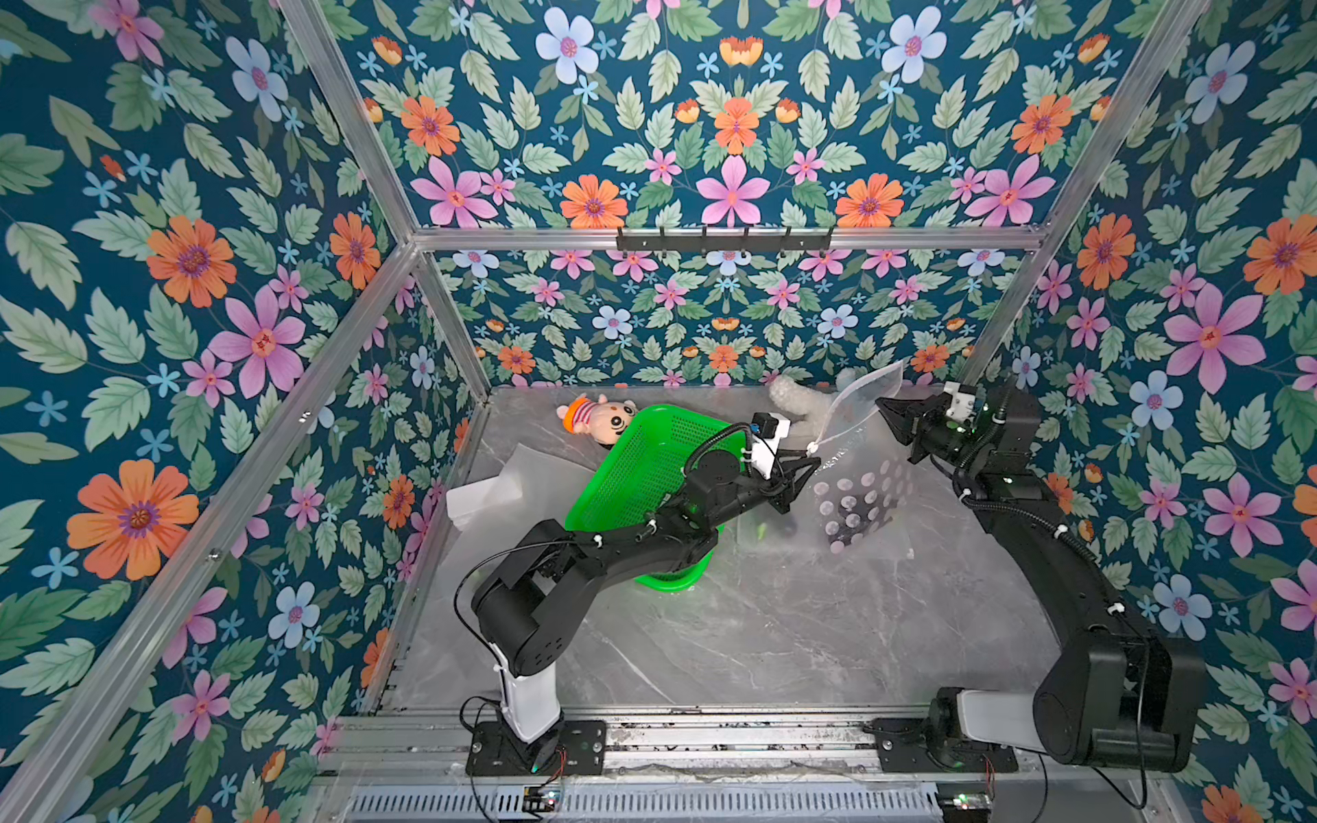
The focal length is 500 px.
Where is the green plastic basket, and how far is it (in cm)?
(643, 464), 106.0 cm
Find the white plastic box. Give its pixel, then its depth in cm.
(461, 503), 96.9 cm
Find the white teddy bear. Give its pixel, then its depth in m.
(796, 402), 1.069 m
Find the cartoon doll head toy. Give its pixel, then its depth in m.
(608, 422), 1.057 m
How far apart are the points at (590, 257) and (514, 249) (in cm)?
14.8
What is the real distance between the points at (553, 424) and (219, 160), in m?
0.670
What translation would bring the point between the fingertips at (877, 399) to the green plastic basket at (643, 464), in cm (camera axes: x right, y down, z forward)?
-39.9, 11.8, 26.7
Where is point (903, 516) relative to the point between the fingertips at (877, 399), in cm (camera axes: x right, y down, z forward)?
11.5, 21.4, 17.9
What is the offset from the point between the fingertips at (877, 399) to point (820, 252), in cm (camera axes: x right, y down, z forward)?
-5.5, -28.6, 14.9
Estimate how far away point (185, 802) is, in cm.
55.6
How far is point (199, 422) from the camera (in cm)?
57.4
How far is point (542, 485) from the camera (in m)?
1.022
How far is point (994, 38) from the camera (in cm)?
72.4
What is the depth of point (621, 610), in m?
0.892
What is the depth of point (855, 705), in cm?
81.0
